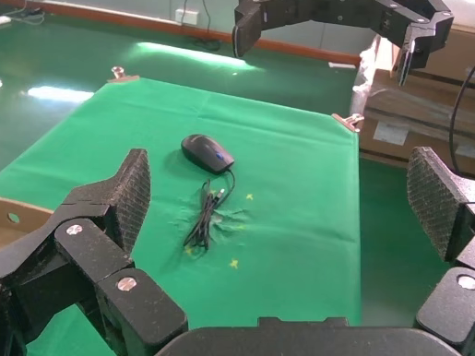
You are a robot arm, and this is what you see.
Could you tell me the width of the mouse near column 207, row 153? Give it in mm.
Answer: 55 mm
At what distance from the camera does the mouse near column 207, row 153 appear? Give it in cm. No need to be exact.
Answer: 71 cm
